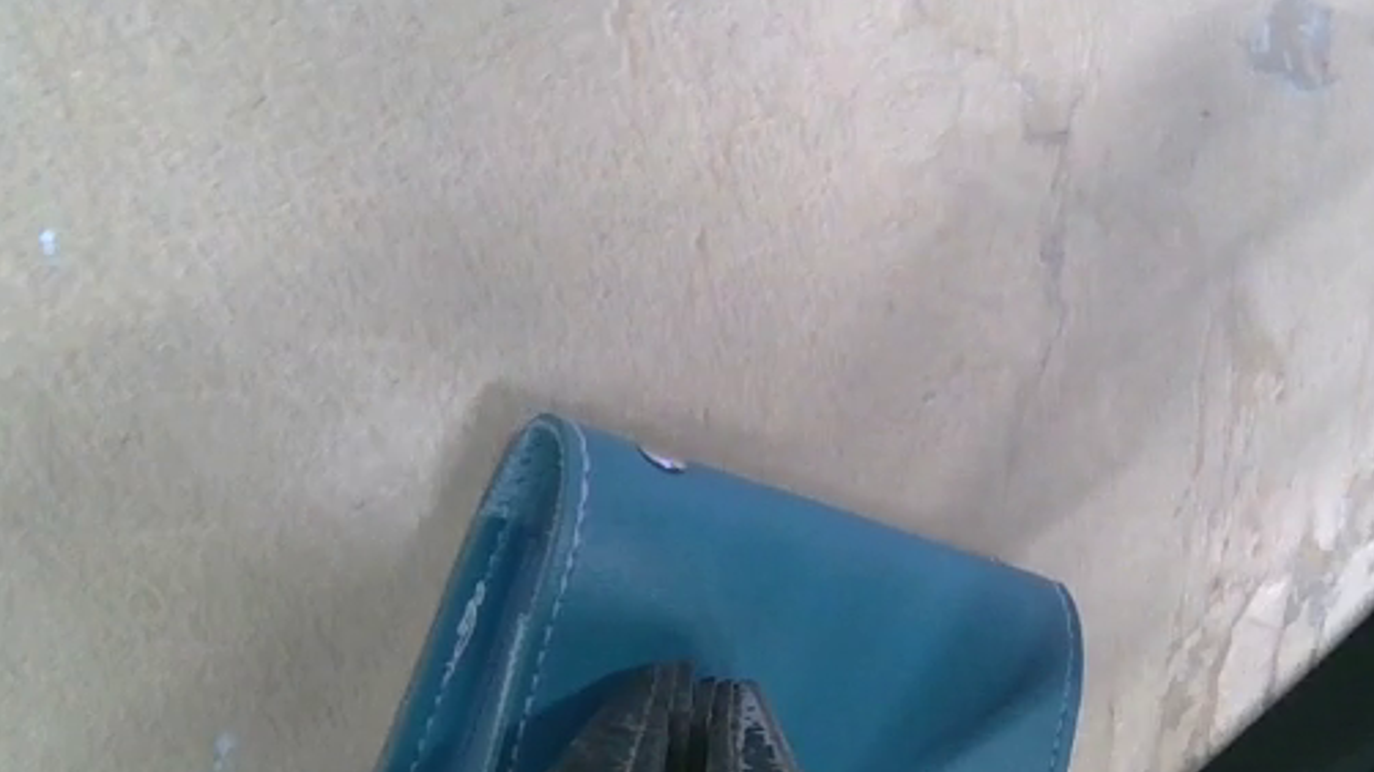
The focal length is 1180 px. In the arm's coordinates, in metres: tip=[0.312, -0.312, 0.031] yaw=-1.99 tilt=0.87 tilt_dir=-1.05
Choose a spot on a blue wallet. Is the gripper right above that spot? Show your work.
Blue wallet: at (639, 562)
Where the gripper would land: (609, 654)
Error right in the picture ≈ -0.004 m
Error up in the picture ≈ 0.017 m
Picture right, in the arm's axes = (cos(yaw), sin(yaw)) = (cos(-1.99), sin(-1.99)) = (-0.407, -0.913)
Picture up, in the arm's axes = (-sin(yaw), cos(yaw)) = (0.913, -0.407)
Move = error right × picture right + error up × picture up = -0.004 × (-0.407, -0.913) + 0.017 × (0.913, -0.407) = (0.017, -0.003) m
Target = tip + move = (0.312, -0.312) + (0.017, -0.003) = (0.329, -0.315) m
Distance to move = √(0.017² + (-0.003)²) = 0.017 m
Lined up (within 0.02 m)? 0.017 < 0.02, so yes
